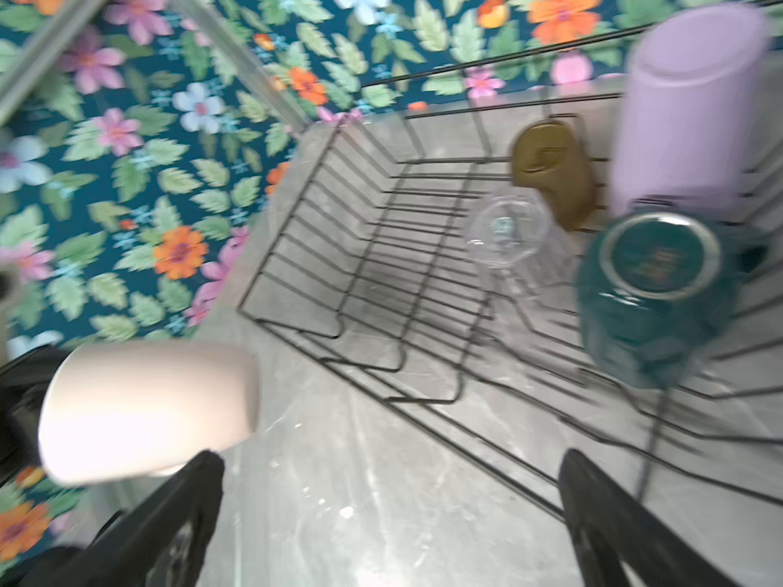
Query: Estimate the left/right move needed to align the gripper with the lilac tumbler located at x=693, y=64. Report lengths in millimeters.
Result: Right: 172 millimeters
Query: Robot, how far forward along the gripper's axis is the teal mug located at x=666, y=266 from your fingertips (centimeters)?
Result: 9 centimeters
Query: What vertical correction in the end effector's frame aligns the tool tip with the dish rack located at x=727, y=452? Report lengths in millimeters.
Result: Down: 116 millimeters
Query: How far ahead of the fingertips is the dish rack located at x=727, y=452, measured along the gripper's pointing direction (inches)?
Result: 3 inches
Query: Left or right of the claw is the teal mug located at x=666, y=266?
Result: Right
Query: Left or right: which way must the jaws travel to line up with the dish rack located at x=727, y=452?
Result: Right
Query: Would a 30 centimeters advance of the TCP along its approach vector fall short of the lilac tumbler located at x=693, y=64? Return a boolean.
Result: False
